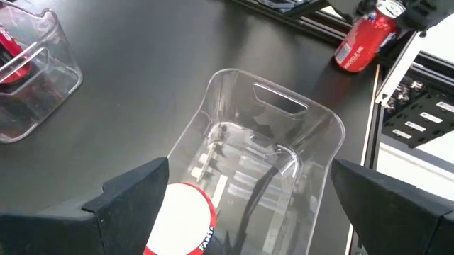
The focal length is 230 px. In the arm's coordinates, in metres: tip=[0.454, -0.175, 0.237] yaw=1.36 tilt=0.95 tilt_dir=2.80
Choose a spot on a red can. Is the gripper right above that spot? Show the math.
Red can: pixel (374, 30)
Going straight down, the gripper lands at: (219, 216)
Gap right in the picture ~ 0.249 m
Gap up in the picture ~ 0.304 m
Picture right, in the arm's axes = (cos(yaw), sin(yaw)) = (cos(1.36), sin(1.36)) = (0.209, 0.978)
Picture up, in the arm's axes = (-sin(yaw), cos(yaw)) = (-0.978, 0.209)
Move = gap right * picture right + gap up * picture up = 0.249 * (0.209, 0.978) + 0.304 * (-0.978, 0.209) = (-0.245, 0.307) m
Goal = tip + move = (0.454, -0.175) + (-0.245, 0.307) = (0.209, 0.132) m
Distance to move = sqrt((-0.245)**2 + 0.307**2) = 0.393 m
Lined up (within 0.02 m)? 0.393 >= 0.02, so no
